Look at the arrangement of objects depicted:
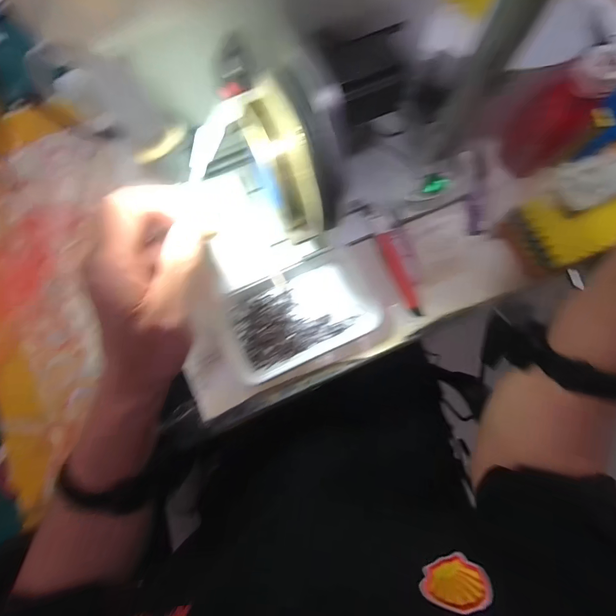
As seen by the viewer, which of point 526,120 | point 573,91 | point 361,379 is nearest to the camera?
point 573,91

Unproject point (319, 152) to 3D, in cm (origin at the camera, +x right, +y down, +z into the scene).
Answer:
(0.7, -9.7, 20.5)

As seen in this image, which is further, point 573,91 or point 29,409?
point 29,409

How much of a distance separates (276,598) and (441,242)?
48.8cm

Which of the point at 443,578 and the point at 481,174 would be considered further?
the point at 481,174

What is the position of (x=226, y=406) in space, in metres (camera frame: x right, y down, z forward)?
(-0.093, 0.112, 0.376)

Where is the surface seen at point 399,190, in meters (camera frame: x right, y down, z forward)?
(0.107, -0.137, 0.385)

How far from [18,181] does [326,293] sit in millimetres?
447

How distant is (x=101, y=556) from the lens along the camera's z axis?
0.310 metres

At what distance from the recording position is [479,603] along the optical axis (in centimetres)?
20.1

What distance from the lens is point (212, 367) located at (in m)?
0.379

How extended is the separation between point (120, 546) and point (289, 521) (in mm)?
215

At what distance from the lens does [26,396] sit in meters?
0.390

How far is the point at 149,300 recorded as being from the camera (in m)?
0.213

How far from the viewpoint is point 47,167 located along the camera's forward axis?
0.439 meters

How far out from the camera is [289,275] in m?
0.364

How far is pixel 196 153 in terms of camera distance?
0.786ft

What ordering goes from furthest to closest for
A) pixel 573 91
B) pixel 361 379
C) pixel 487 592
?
pixel 361 379 → pixel 573 91 → pixel 487 592

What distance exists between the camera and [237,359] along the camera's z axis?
378mm

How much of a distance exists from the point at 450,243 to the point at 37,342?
51.9 cm

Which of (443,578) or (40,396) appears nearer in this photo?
(443,578)

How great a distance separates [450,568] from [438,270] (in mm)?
283

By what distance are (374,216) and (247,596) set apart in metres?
0.486
